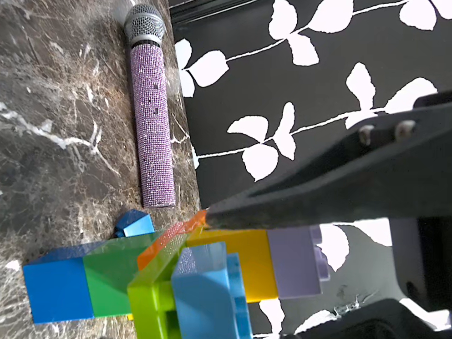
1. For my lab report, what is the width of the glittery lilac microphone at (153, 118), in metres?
0.039 metres
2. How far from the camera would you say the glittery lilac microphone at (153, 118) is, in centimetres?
35.1 centimetres
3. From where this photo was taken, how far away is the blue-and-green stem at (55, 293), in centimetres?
16.8 centimetres
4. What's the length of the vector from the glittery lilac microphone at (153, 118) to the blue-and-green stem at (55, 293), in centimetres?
22.3 centimetres
